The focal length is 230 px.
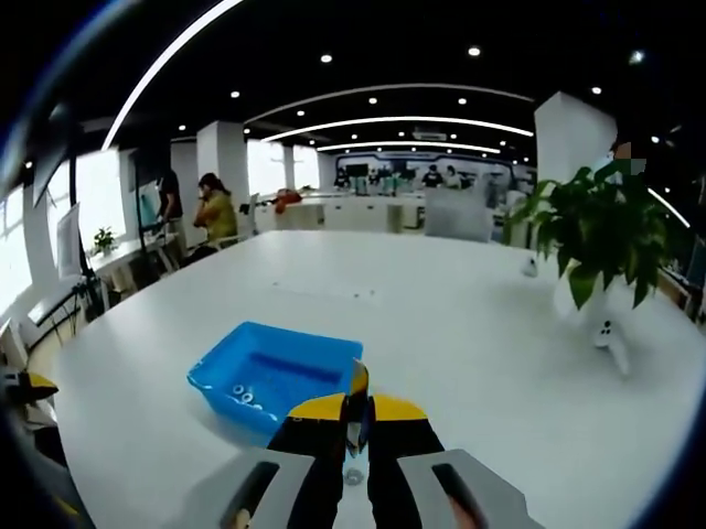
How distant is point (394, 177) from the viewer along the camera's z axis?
4772mm

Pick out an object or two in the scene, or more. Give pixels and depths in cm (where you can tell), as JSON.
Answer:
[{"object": "tweezers", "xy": [354, 432]}, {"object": "potted plant", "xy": [600, 238]}, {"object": "container", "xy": [277, 380], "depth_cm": 25.5}]

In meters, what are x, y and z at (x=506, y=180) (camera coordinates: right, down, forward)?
(3.457, -2.335, 4.212)

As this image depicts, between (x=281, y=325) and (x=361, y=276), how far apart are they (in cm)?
24.4

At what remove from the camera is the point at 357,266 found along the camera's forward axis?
0.62 m

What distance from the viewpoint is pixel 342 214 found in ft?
8.85

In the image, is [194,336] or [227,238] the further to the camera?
[227,238]

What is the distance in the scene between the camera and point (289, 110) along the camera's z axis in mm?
3455

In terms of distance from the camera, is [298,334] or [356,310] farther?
[356,310]

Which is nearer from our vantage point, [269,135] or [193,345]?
[193,345]

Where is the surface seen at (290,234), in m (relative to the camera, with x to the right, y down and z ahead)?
(-0.301, -0.217, 1.029)

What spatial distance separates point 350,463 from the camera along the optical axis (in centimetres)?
16.3

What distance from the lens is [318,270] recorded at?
23.54 inches

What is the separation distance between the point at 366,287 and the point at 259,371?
29.3 cm

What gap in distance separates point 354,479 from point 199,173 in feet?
15.71

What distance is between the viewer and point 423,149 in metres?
4.61

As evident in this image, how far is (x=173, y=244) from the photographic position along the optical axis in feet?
5.91

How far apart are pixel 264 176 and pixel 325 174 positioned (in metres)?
1.51
